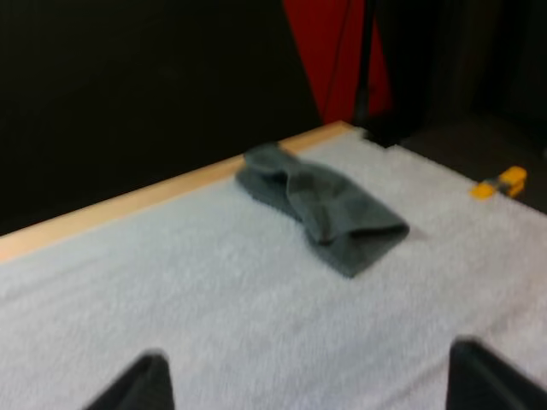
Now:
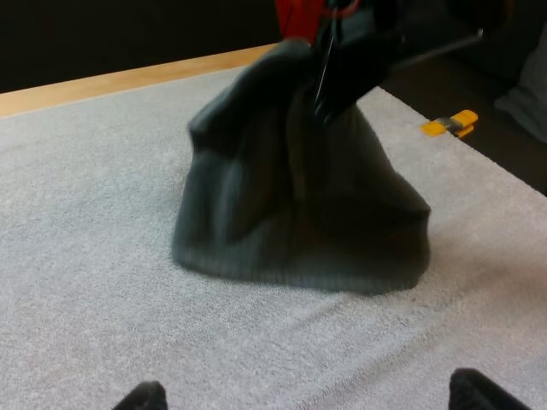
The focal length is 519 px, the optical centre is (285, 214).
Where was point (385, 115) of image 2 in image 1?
[431, 185]
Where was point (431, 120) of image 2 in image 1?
[478, 183]
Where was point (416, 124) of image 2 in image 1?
[464, 188]
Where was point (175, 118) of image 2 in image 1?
[229, 214]
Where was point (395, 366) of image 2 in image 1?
out of view
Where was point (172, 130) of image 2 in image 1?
[227, 226]
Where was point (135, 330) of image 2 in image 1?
out of view
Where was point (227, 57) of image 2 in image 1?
hidden
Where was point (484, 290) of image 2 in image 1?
out of view
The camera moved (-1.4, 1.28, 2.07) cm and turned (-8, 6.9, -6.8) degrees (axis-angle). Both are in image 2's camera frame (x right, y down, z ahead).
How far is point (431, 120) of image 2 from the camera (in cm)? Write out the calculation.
In image 1: (478, 183)
Lens distortion: small
Without the rotation = (478, 183) rotated by (8, -6.9, 6.8) degrees = (418, 131)
Parallax in x = 418 - 431 = -13 px
Pixels from centre = 418 - 285 = 133 px
Depth = (focal length * move right - pixels from centre * move ahead) / parallax = (519 * (-1.4) - 133 * 2.07) / (-13) = (-726.6 - 275.31) / (-13) = -1001.91 / (-13) = 77.1 cm
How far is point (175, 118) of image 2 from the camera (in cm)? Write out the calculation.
In image 1: (229, 214)
Lens distortion: small
Without the rotation = (229, 214) rotated by (8, -6.9, 6.8) degrees = (169, 130)
Parallax in y = 130 - 118 = 12 px
Pixels from centre = 130 - 214 = -84 px
Depth = (focal length * move down - pixels from centre * move ahead) / parallax = (519 * 1.28 - (-84) * 2.07) / 12 = (664.32 - (-173.88)) / 12 = 838.2 / 12 = 69.9 cm
